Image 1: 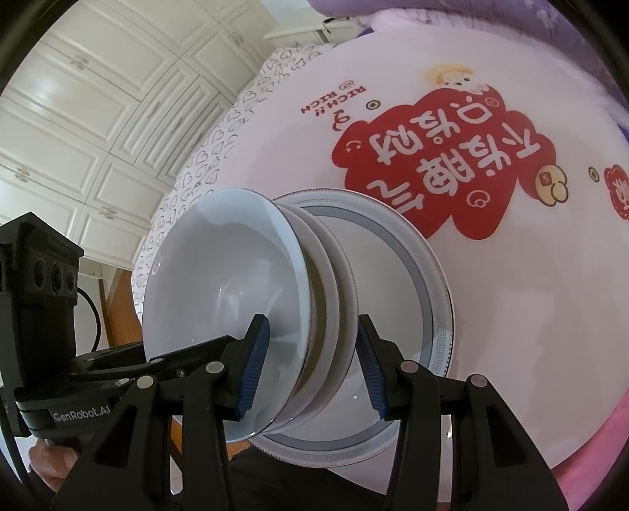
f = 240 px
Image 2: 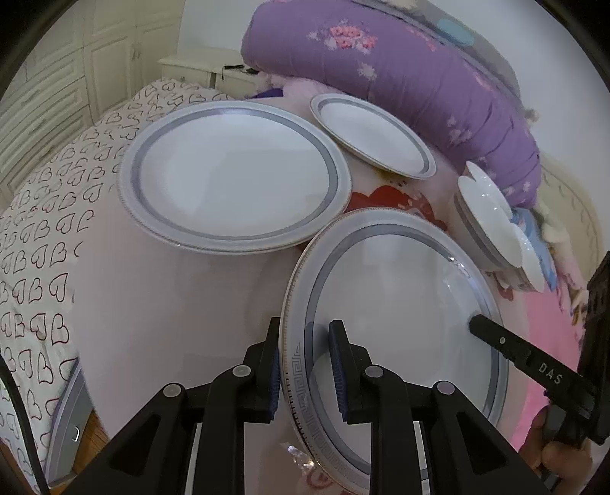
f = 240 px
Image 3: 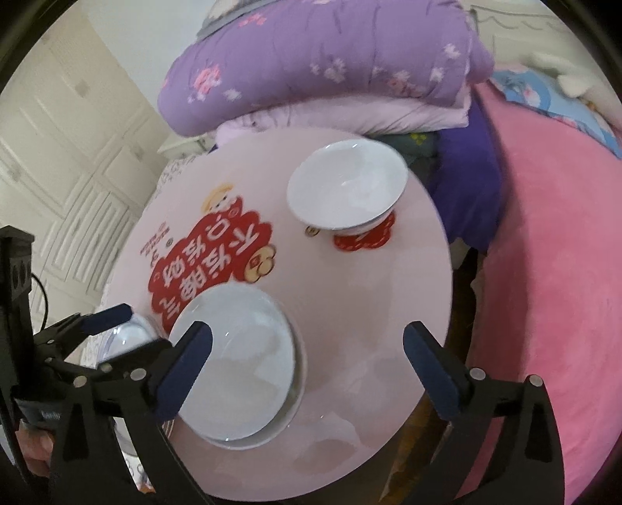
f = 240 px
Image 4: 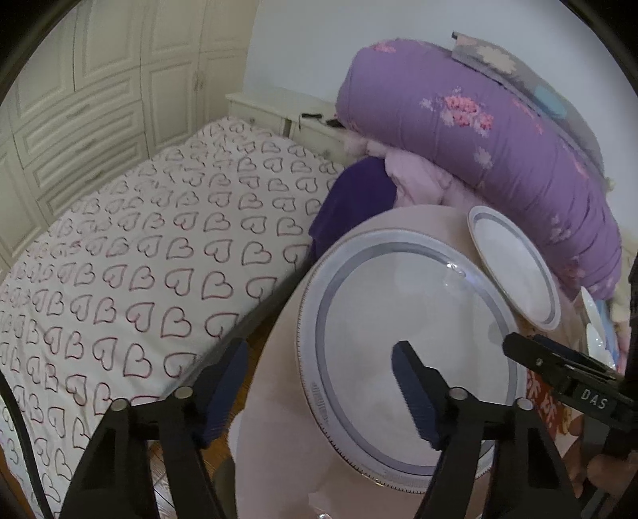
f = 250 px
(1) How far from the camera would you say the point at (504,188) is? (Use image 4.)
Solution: Approx. 34.0 centimetres
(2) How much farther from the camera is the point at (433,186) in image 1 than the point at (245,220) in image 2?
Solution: 2.4 centimetres
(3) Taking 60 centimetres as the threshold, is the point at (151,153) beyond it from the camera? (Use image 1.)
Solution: Yes
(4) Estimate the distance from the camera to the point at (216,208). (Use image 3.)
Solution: Approx. 35.8 centimetres
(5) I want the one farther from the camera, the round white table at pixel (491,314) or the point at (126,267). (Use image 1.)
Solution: The point at (126,267)
